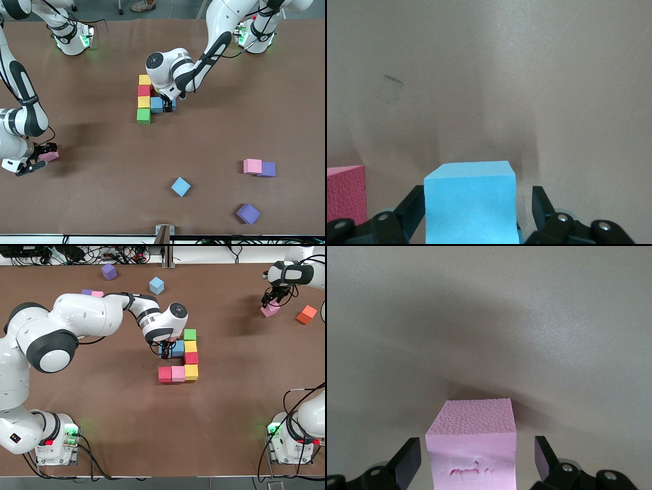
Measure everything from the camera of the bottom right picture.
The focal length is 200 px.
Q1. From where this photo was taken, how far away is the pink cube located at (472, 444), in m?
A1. 0.116 meters from the camera.

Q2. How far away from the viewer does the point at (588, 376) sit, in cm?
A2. Roughly 17.0 centimeters from the viewpoint.

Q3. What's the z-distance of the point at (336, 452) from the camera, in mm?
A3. It's 197 millimeters away.

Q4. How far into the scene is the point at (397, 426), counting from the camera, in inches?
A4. 7.4 inches.

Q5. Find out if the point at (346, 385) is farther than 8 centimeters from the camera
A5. Yes.

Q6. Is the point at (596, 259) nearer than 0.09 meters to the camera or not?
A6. No.

